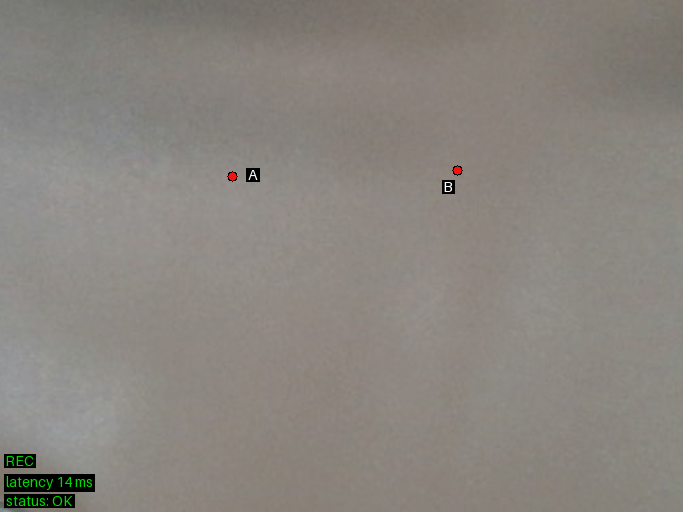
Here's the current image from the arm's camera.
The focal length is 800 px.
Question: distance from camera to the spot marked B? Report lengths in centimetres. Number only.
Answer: 35.6

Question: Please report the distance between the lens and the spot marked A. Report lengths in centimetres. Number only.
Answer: 37.7

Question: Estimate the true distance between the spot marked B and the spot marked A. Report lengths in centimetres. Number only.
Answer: 10.5

